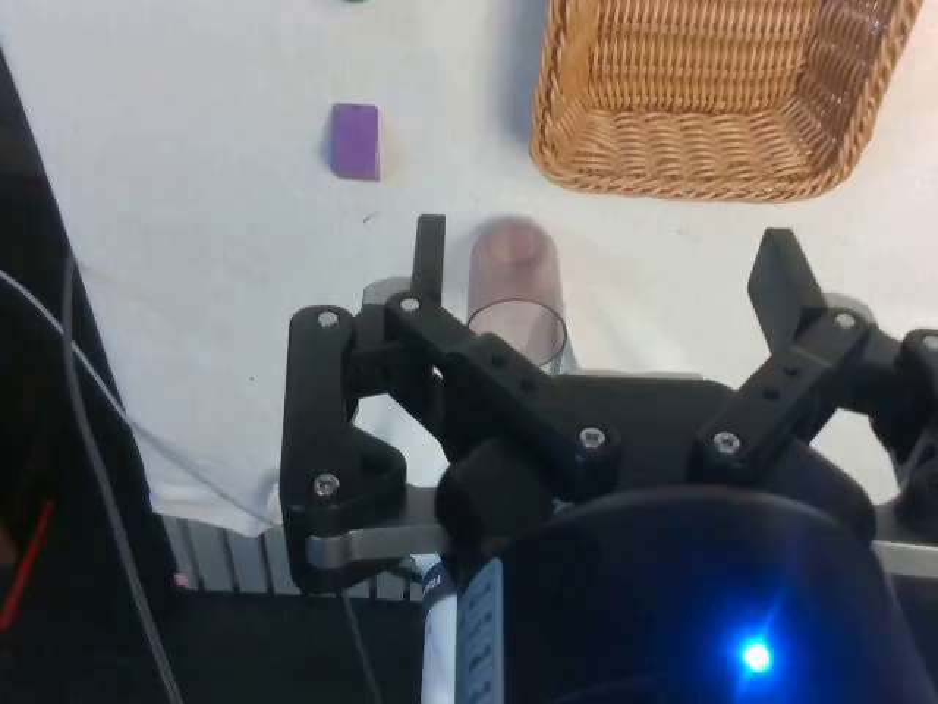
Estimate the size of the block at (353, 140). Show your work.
Physical span ≈ 4.8 cm
Edges: (353, 103), (353, 179)
Span in pixels = 179 − 103 = 76 px
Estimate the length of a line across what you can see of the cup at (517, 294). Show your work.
Physical span ≈ 6.3 cm
Edges: (468, 294), (562, 294)
Span in pixels = 562 − 468 = 94 px
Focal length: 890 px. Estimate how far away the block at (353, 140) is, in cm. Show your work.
Distance from the camera = focal length × physical span / span in pixels = 890 × 4.8 / 76 = 56.2 cm
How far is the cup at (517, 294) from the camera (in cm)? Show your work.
Distance from the camera = focal length × physical span / span in pixels = 890 × 6.3 / 94 = 59.6 cm
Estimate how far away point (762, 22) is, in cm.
51.9
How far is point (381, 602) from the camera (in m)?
1.07
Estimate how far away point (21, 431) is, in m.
1.50
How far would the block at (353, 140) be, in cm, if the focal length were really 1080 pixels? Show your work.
Distance from the camera = focal length × physical span / span in pixels = 1080 × 4.8 / 76 = 68.2 cm
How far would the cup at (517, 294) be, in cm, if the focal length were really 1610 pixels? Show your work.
Distance from the camera = focal length × physical span / span in pixels = 1610 × 6.3 / 94 = 107.9 cm
